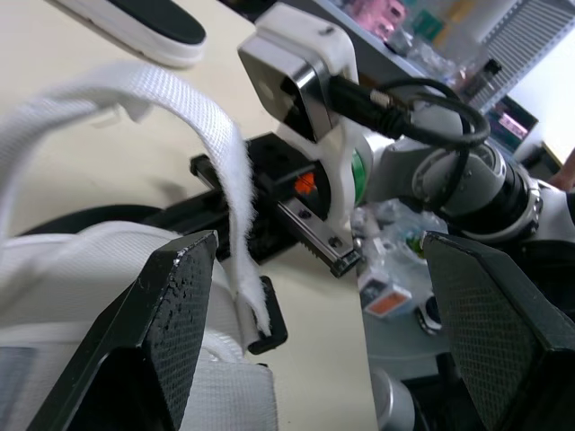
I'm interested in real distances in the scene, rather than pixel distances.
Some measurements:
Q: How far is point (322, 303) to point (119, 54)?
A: 25.3 cm or so.
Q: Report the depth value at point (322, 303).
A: Its depth is about 22.7 cm.
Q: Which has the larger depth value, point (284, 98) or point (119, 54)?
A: The more distant is point (119, 54).
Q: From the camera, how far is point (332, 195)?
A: Its depth is about 19.1 cm.
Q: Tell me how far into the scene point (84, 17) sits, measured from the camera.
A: 28.4 cm or so.
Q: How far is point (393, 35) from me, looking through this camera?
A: That's 130.0 cm.
